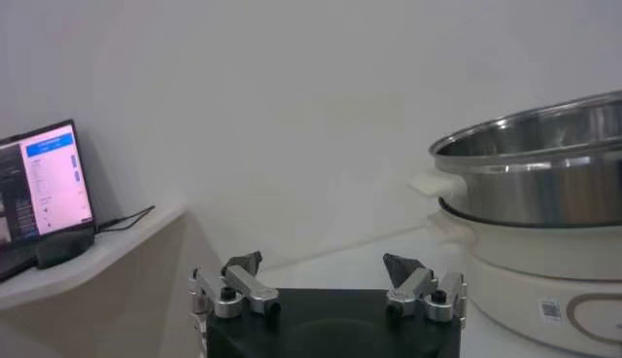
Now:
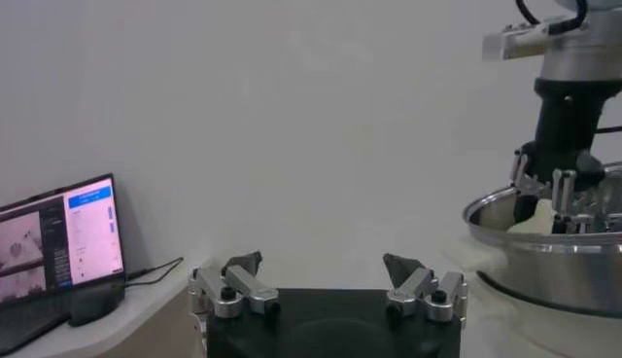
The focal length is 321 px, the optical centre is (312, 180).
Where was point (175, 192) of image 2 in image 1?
[142, 138]
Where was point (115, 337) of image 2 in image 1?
[83, 274]
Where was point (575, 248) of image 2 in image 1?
[529, 166]
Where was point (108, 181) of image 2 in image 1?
[68, 128]
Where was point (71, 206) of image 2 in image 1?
[30, 155]
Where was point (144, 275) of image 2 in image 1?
[115, 224]
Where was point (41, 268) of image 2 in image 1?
[3, 220]
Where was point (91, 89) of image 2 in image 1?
[38, 24]
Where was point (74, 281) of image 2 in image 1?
[40, 231]
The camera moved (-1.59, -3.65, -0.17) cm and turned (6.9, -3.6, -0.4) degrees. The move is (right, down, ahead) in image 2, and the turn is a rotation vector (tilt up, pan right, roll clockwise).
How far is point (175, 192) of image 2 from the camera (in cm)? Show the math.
Same point in image 1: (142, 138)
Lens distortion: small
Without the rotation = (142, 138) rotated by (-6.9, 3.6, 0.4) degrees = (168, 177)
Parallax in y = 177 - 192 = -15 px
Pixels from centre = 177 - 180 = -3 px
Depth = (focal length · move down - pixels from centre · move ahead) / parallax = (321 · (-3.65) - (-3) · (-0.17)) / (-15) = (-1171.65 - 0.51) / (-15) = -1172.16 / (-15) = 78.1 cm
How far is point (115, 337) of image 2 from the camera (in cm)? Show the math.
Same point in image 1: (83, 274)
Lens distortion: small
Without the rotation = (83, 274) rotated by (-6.9, 3.6, 0.4) degrees = (103, 311)
Parallax in y = 311 - 337 = -26 px
Pixels from centre = 311 - 180 = 131 px
Depth = (focal length · move down - pixels from centre · move ahead) / parallax = (321 · (-3.65) - 131 · (-0.17)) / (-26) = (-1171.65 - (-22.27)) / (-26) = -1149.38 / (-26) = 44.2 cm
